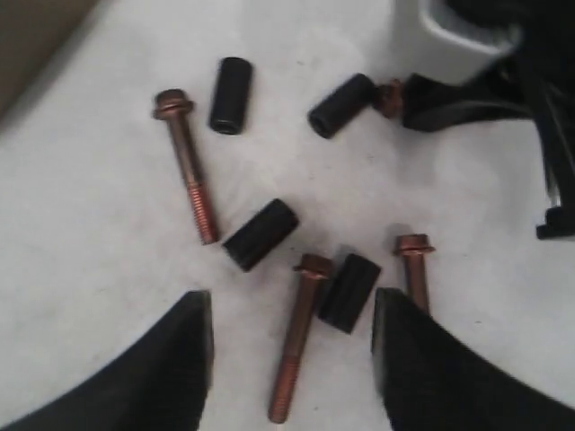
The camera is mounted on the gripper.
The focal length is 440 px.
Operator: Which should a helper touch first if told to work through the objects from left to right in this photo, the short bolt located at (414, 268) or the long bolt located at (189, 162)?
A. the long bolt B. the short bolt
Robot: A
Operator: Reading the image from its top edge downward, does the short bolt located at (414, 268) come after the long bolt located at (189, 162)?
A. yes B. no
Robot: A
Operator: As a diptych made by cutting this image in two, which panel omits the long bolt located at (189, 162), right or left?
A. right B. left
Robot: A
